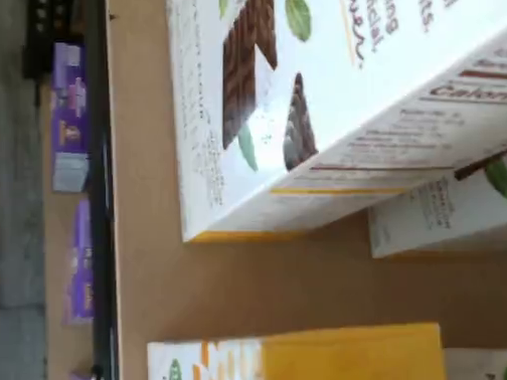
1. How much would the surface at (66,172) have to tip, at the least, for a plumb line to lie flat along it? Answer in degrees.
1 degree
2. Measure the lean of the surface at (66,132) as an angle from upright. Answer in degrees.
74 degrees
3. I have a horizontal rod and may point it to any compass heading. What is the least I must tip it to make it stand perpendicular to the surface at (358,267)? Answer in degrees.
90 degrees
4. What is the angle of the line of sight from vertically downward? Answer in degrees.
25 degrees
